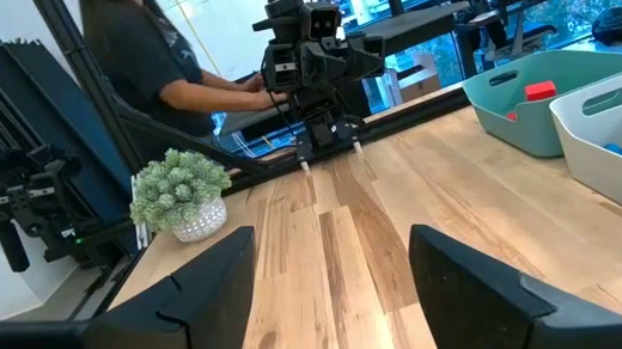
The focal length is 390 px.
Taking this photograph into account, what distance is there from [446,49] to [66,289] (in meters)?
3.429

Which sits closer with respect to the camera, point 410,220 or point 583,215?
point 583,215

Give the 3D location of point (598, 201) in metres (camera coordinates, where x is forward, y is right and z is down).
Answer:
(0.379, 0.277, 0.026)

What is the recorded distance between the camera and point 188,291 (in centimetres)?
6.8

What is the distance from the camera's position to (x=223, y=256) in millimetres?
84

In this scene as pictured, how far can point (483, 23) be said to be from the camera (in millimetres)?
2333

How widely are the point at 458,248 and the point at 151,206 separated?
543 millimetres

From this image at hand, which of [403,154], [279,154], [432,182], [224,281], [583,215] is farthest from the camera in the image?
[279,154]

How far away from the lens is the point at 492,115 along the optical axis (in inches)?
21.52

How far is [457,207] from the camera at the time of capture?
0.454 meters

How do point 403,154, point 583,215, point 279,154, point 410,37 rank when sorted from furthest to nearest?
1. point 410,37
2. point 279,154
3. point 403,154
4. point 583,215

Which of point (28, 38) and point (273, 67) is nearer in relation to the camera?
point (273, 67)

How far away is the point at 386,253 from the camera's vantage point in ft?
1.371

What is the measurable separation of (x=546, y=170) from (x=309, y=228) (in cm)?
29.7

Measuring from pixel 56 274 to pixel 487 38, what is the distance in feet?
12.263

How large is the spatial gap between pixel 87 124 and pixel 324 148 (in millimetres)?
2774

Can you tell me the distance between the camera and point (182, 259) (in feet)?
1.917

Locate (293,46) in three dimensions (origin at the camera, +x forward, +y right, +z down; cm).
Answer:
(56.4, -2.6, -18.7)

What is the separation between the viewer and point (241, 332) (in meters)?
0.089

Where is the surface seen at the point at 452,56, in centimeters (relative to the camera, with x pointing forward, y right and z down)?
(306.0, 110.6, -92.2)

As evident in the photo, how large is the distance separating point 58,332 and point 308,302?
0.372 metres

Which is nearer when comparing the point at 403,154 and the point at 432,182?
the point at 432,182

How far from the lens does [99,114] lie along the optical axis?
0.697 meters
